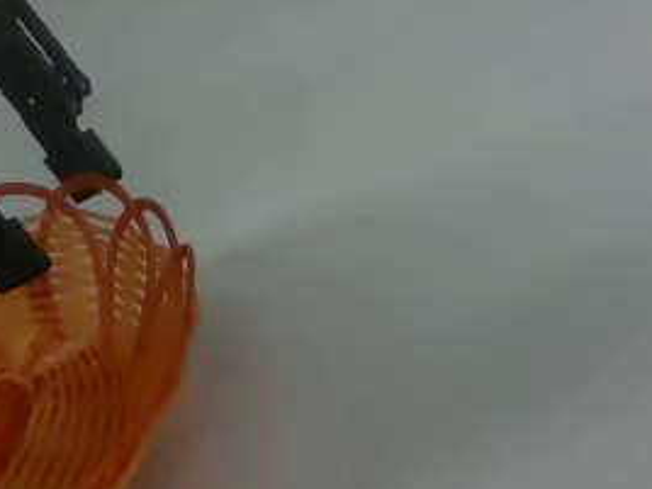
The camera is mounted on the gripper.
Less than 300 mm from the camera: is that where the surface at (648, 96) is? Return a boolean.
False
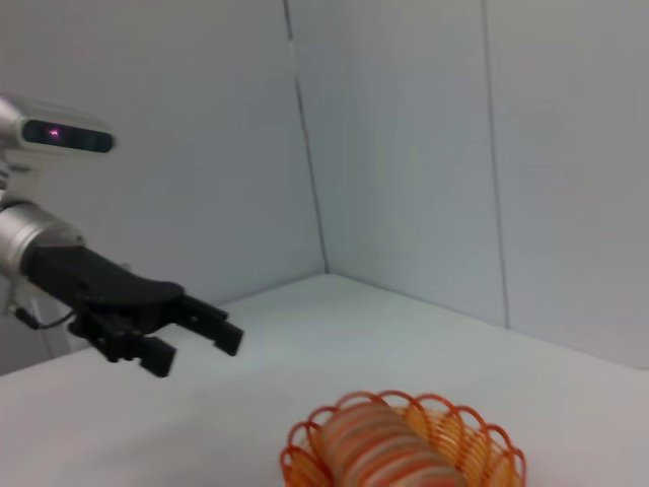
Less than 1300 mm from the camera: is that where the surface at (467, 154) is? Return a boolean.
True
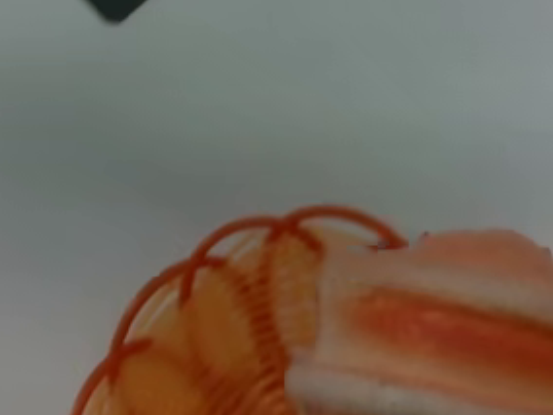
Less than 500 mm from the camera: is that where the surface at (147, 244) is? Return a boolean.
True
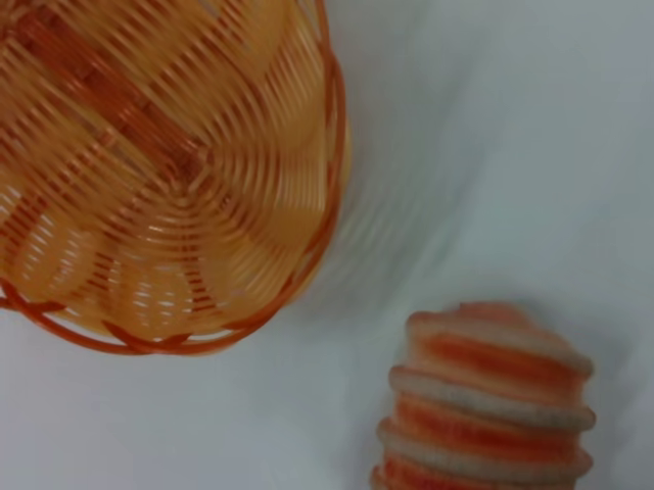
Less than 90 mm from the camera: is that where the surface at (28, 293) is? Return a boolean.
False
